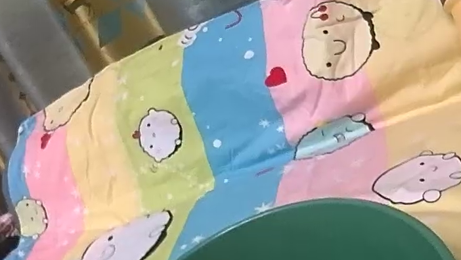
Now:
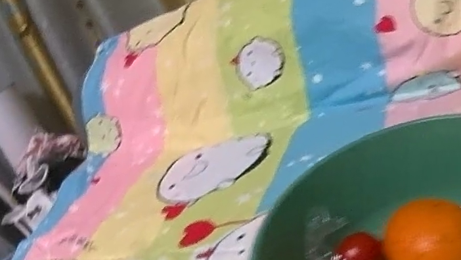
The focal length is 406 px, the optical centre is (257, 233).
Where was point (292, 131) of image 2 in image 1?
[191, 207]
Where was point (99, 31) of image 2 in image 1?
[31, 102]
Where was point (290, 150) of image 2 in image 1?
[185, 230]
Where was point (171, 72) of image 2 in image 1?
[81, 151]
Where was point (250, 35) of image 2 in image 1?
[146, 106]
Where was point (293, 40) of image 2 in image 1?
[187, 107]
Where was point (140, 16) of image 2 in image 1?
[65, 85]
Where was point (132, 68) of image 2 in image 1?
[47, 149]
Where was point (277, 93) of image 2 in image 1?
[180, 163]
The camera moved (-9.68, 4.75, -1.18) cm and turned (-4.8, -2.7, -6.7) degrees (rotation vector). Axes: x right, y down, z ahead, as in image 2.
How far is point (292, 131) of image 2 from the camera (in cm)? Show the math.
Same point in image 1: (191, 207)
Lens distortion: small
With the camera's turn undone = (191, 207) rotated by (4.8, 2.7, 6.7) degrees = (215, 166)
Shift in x = 215 − 292 = -77 px
Pixels from centre = 215 − 257 = -42 px
Depth = (focal length × move right − pixels from centre × move ahead) / shift = (406 × (-9.68) − (-42) × (-1.18)) / (-77) = (-3930.08 − 49.56) / (-77) = -3979.64 / (-77) = 51.7 cm
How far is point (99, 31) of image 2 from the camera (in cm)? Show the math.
Same point in image 1: (31, 102)
Lens distortion: too large to triangulate
Depth ≈ 99.6 cm
